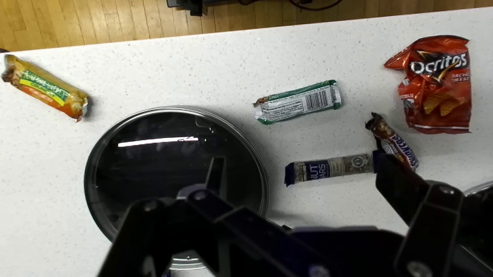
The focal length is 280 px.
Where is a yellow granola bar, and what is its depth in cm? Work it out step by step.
Position in the image: (46, 88)
Edge pixels: (37, 99), (51, 73)
Size in pixels = √((51 − 37)² + (99 − 73)²) = 30 px
True size ≈ 4.3 cm
Depth = focal length × true size / size in pixels = 280 × 4.3 / 30 = 40.1 cm
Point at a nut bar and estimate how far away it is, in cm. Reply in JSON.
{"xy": [327, 168], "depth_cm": 46.1}
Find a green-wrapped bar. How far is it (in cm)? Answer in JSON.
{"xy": [298, 102], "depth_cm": 42.2}
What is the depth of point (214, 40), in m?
0.418
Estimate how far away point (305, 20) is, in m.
1.200
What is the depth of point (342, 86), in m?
0.441
